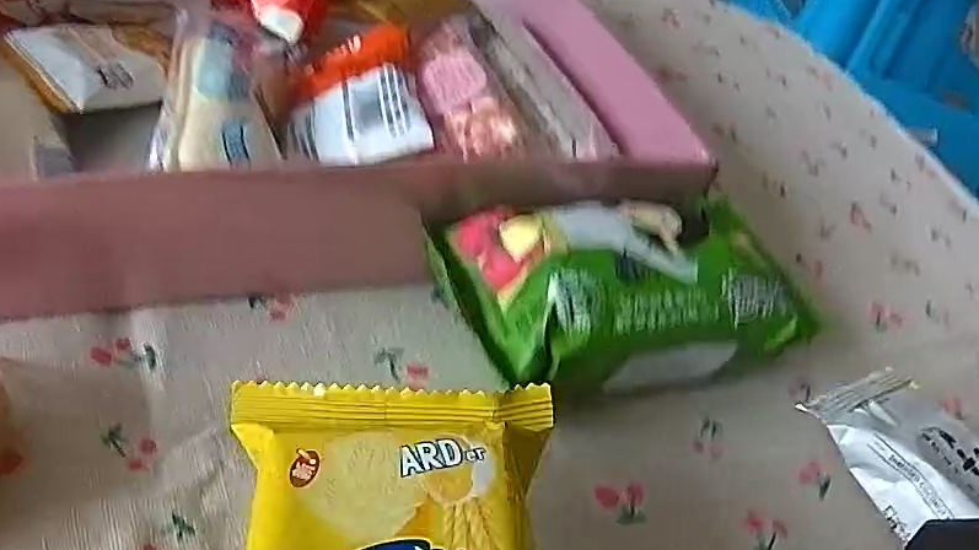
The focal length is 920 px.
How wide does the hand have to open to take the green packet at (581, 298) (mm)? 51 mm
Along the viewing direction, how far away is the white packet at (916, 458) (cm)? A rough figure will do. 19 cm
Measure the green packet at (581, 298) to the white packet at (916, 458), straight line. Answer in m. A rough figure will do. 0.09 m
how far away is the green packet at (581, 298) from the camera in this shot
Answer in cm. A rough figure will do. 22 cm
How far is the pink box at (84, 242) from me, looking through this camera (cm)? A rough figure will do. 22 cm
